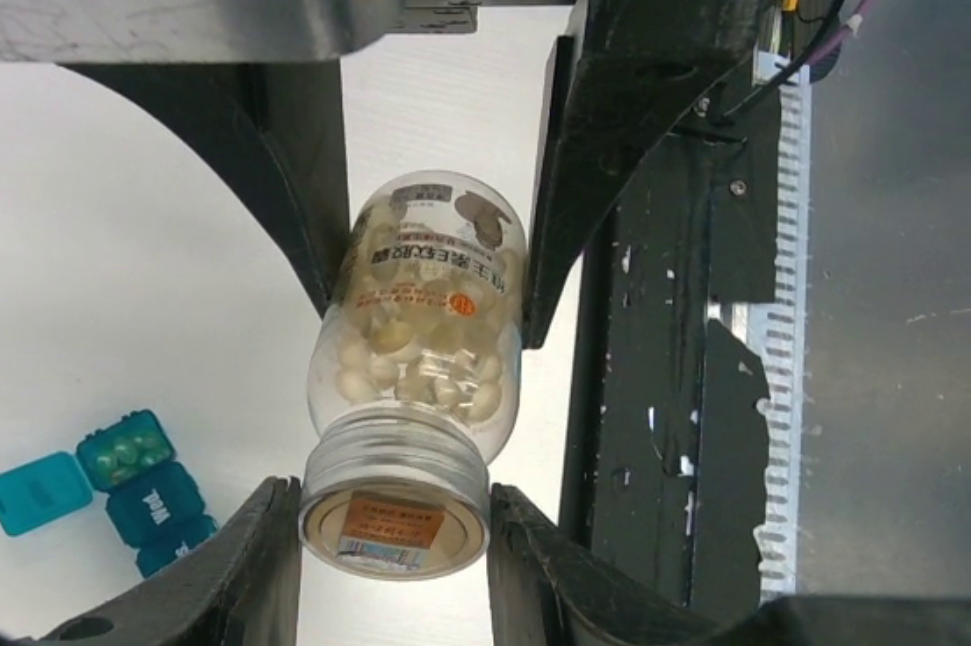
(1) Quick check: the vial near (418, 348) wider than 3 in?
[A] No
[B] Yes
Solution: A
